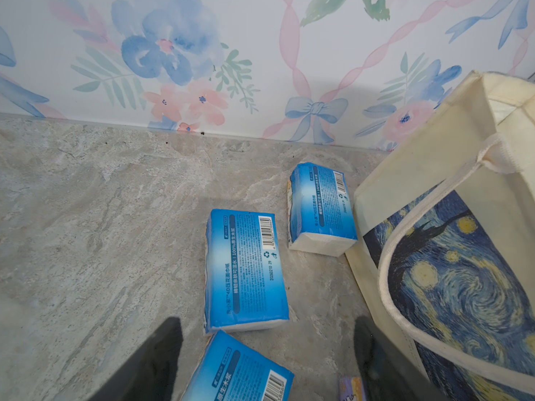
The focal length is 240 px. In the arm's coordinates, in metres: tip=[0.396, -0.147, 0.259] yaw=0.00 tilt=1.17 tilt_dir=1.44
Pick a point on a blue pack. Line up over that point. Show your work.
Blue pack: pixel (238, 372)
Spot straight below the gripper: (212, 368)
Offset right in the image ≈ 0.024 m
Offset up in the image ≈ -0.003 m
Image right, in the arm's axes = (cos(yaw), sin(yaw)) = (cos(0.00), sin(0.00)) = (1.000, 0.000)
Image up, in the arm's axes = (-sin(yaw), cos(yaw)) = (0.000, 1.000)
Move = offset right × image right + offset up × image up = 0.024 × (1.000, 0.000) + (-0.003) × (0.000, 1.000) = (0.024, -0.003) m
Goal = tip + move = (0.396, -0.147) + (0.024, -0.003) = (0.420, -0.150) m
Distance to move = √(0.024² + (-0.003)²) = 0.024 m
Lined up to begin with (within 0.02 m)? 0.024 ≥ 0.02, so no
